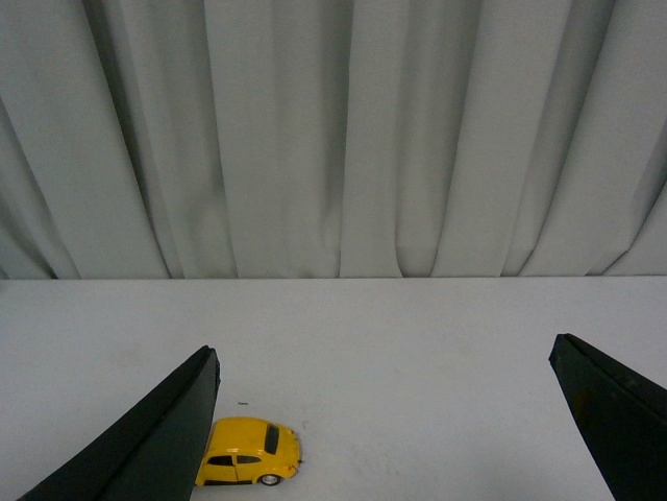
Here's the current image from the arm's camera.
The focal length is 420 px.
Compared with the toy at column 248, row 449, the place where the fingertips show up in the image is higher.
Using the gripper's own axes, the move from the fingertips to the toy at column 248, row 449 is 3.0 inches to the left, 8.9 inches down and 5.1 inches forward.
